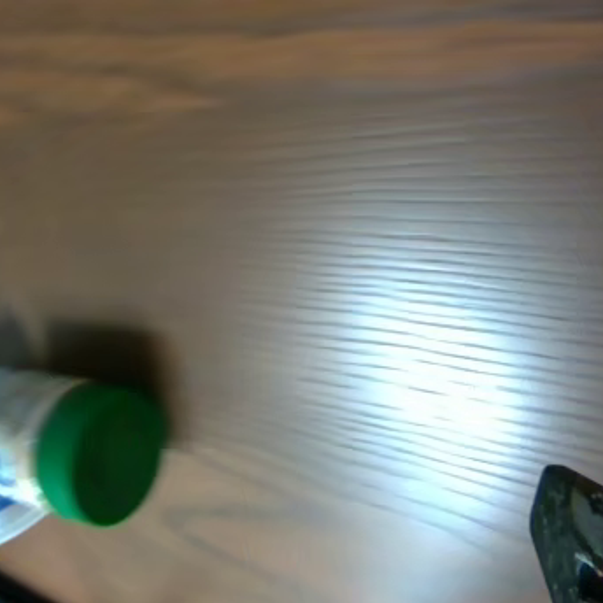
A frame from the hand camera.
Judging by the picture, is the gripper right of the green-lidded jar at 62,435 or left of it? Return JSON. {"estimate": "right"}
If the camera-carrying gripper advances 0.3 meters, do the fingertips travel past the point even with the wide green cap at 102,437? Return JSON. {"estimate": true}
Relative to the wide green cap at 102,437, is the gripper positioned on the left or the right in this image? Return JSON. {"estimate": "right"}
